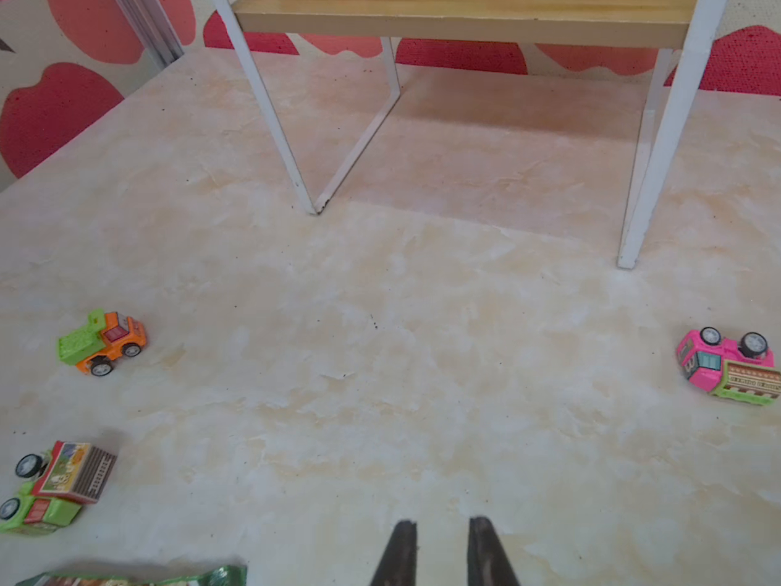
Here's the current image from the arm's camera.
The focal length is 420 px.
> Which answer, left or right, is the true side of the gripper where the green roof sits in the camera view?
left
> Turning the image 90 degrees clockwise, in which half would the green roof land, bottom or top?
top
